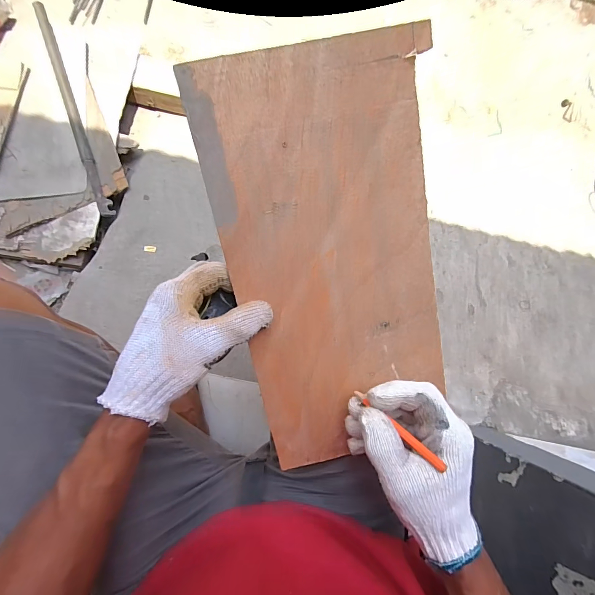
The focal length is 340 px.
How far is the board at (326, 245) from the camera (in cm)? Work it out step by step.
Endpoints: (272, 47), (346, 454)
Actual size ≈ 38.0 cm
Size in the image = √((346 - 272)² + (454 - 47)²) = 414 px
Depth = focal length · actual size / size in the image = 340 · 38.0 / 414 = 31.2 cm
